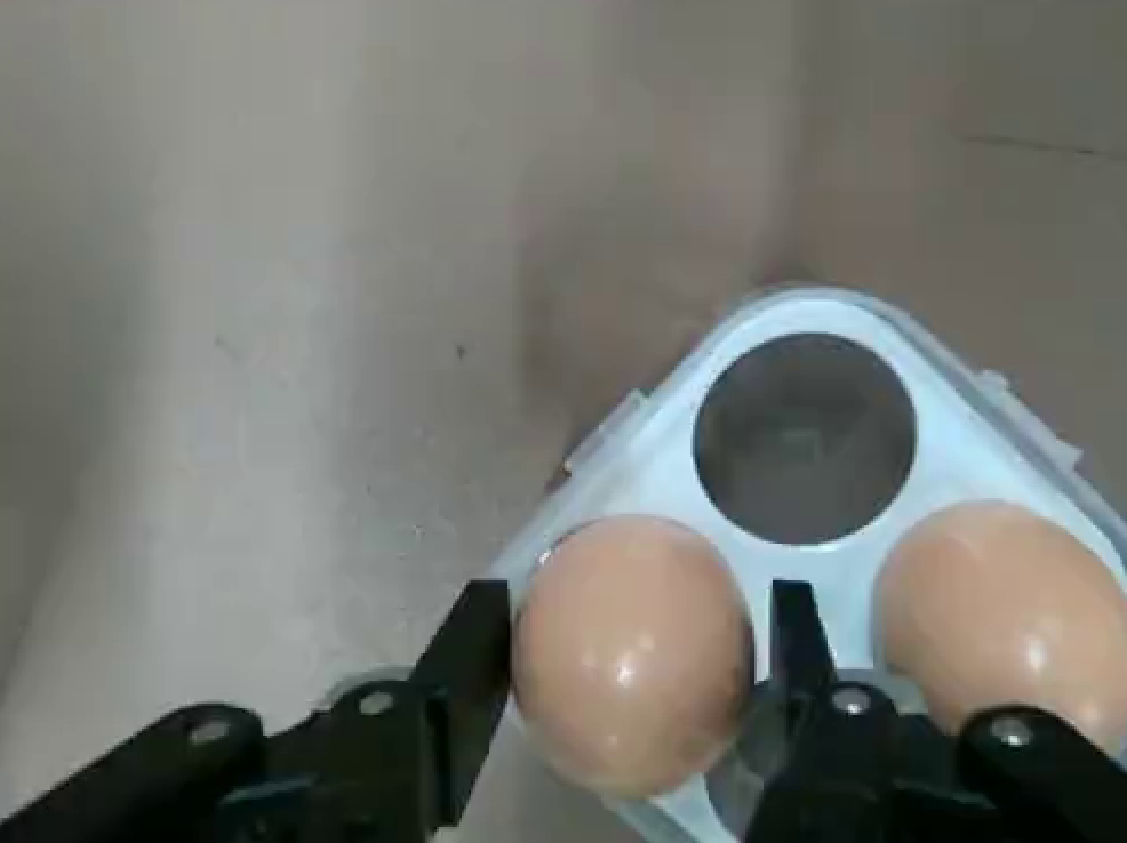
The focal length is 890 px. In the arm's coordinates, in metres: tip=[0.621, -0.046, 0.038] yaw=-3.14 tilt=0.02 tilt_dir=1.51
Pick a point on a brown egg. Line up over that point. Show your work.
Brown egg: pixel (629, 649)
Going straight down, the gripper lands at: (647, 633)
Gap right in the image ≈ -0.001 m
Gap up in the image ≈ 0.010 m
Image right, in the arm's axes = (cos(yaw), sin(yaw)) = (cos(-3.14), sin(-3.14)) = (-1.000, -0.002)
Image up, in the arm's axes = (-sin(yaw), cos(yaw)) = (0.002, -1.000)
Move = gap right × image right + gap up × image up = -0.001 × (-1.000, -0.002) + 0.010 × (0.002, -1.000) = (0.001, -0.010) m
New position = tip + move = (0.621, -0.046) + (0.001, -0.010) = (0.622, -0.056) m
Distance to move = √(0.001² + (-0.010)²) = 0.010 m
Lined up before moving (within 0.02 m)? 0.010 < 0.02, so yes
